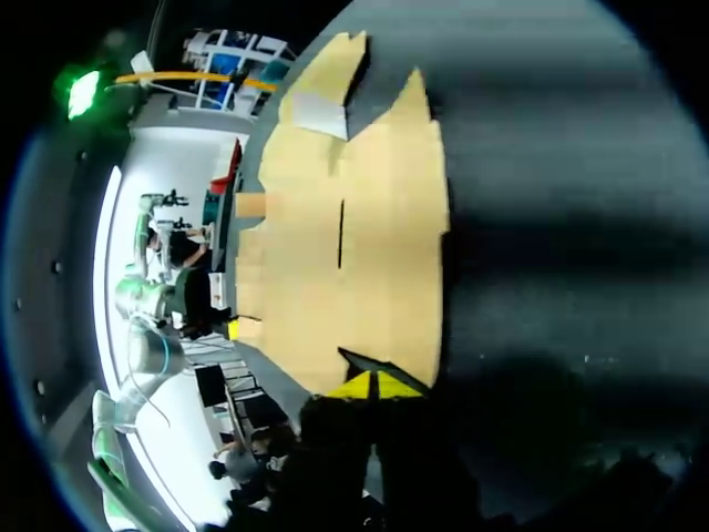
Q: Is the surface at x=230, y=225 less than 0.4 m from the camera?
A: no
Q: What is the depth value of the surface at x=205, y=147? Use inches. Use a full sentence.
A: Measured from the camera, the surface at x=205, y=147 is 91.3 in away.
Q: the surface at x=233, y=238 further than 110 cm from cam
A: no
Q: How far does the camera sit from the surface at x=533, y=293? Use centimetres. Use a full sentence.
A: The camera is separated from the surface at x=533, y=293 by 6.4 cm.
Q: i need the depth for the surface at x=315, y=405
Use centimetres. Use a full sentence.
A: The depth of the surface at x=315, y=405 is 6.8 cm.
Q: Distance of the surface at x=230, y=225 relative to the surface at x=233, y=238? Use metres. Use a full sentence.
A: A string stretched from the surface at x=233, y=238 to the surface at x=230, y=225 would measure 0.108 m.
